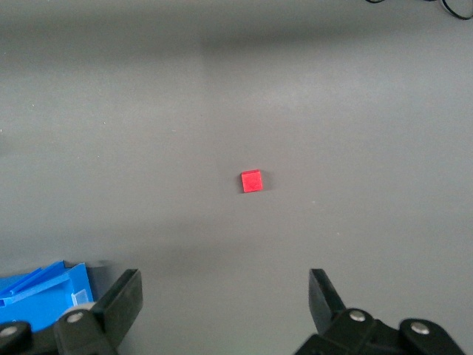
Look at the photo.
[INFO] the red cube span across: 4 cm
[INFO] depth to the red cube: 56 cm
